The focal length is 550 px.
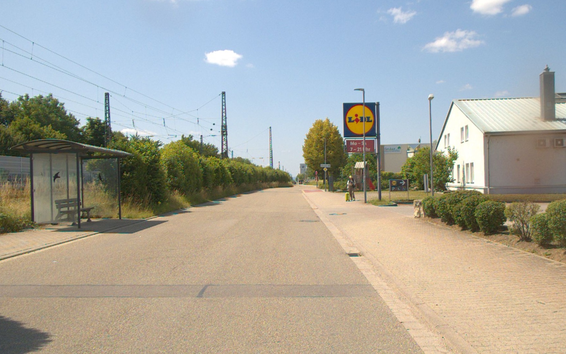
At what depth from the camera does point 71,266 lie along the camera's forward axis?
1048 centimetres

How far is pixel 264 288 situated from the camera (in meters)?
8.32

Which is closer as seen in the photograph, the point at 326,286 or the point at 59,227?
the point at 326,286

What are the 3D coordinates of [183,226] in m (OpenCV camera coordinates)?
(-3.56, 1.68, 19.84)

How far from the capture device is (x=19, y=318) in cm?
651

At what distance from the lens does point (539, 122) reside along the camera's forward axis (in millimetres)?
37177

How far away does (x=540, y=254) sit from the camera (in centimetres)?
1036

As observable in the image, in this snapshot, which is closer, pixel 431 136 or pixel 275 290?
pixel 275 290

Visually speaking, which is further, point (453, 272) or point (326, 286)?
point (453, 272)

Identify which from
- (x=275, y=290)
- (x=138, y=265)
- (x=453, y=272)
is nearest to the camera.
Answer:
(x=275, y=290)

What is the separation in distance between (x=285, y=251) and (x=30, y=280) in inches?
220

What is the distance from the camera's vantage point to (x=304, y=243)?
14187 millimetres

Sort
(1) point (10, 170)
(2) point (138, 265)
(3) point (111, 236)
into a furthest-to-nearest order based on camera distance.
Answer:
(1) point (10, 170), (3) point (111, 236), (2) point (138, 265)

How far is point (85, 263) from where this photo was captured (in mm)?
10846

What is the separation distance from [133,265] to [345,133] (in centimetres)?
2370

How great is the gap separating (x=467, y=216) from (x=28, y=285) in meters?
10.1

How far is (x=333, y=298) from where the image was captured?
24.9ft

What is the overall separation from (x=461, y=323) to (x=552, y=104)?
35869 millimetres

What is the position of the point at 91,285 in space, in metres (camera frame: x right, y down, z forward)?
(-2.96, 1.60, 8.66)

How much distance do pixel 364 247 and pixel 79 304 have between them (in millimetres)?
7441

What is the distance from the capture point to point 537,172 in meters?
35.5

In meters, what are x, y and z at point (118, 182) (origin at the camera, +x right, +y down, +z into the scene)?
(-6.95, 0.23, 23.63)

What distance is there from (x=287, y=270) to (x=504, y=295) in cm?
391
